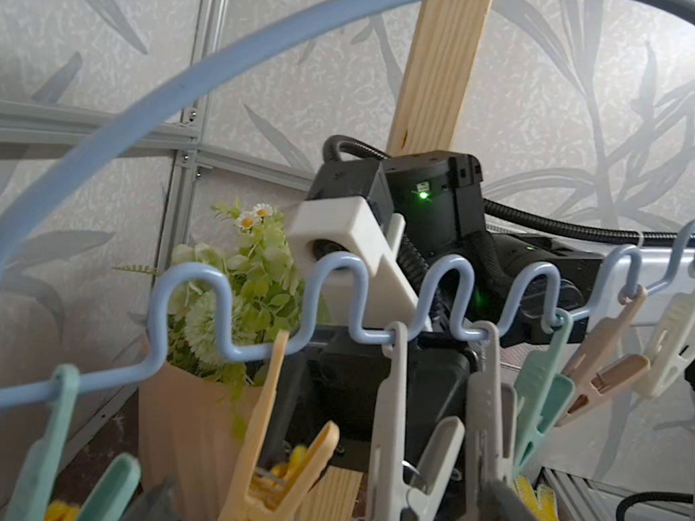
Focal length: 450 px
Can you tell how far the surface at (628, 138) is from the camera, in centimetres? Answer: 72.7 centimetres
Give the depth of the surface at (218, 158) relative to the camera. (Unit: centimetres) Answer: 72.1 centimetres
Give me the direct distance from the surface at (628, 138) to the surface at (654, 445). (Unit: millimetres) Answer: 504 millimetres
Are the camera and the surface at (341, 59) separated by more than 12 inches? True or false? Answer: true
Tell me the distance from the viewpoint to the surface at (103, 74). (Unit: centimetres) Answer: 48.5 centimetres
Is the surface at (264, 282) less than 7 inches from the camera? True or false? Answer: false
